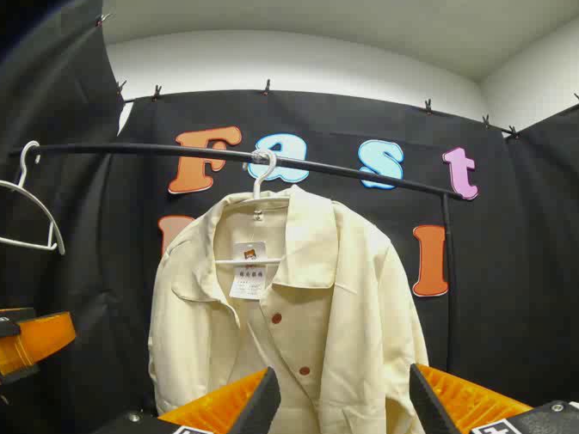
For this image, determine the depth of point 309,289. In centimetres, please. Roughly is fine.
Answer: 33 centimetres
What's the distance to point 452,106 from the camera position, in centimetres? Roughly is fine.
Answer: 170 centimetres
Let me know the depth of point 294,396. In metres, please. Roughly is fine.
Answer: 0.33 metres
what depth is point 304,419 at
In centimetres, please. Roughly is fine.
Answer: 31 centimetres
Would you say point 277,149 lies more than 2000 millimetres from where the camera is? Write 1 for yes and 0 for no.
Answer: 0
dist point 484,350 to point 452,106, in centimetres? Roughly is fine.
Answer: 192 centimetres
